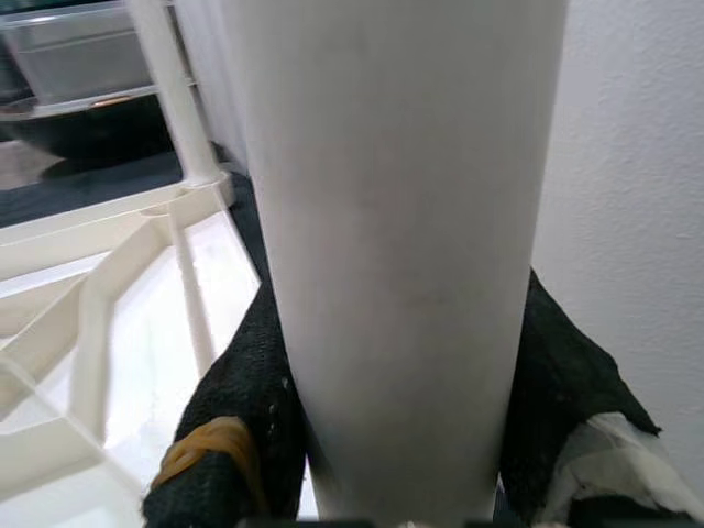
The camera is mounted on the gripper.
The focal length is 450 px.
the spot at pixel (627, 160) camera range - 8 in
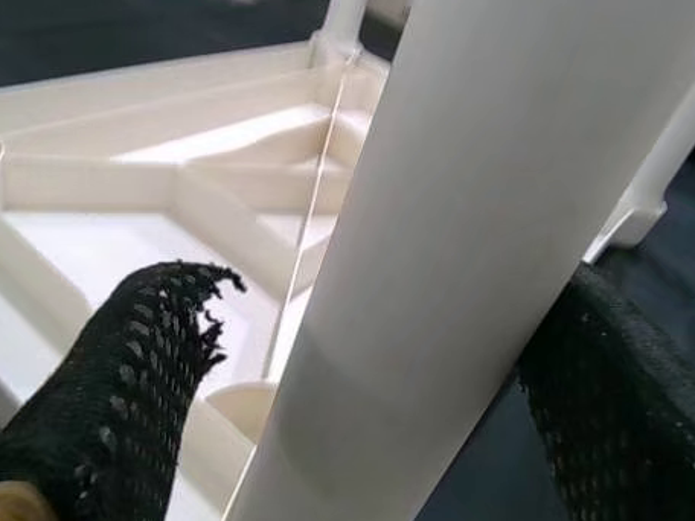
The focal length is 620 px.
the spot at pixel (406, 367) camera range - 3 in
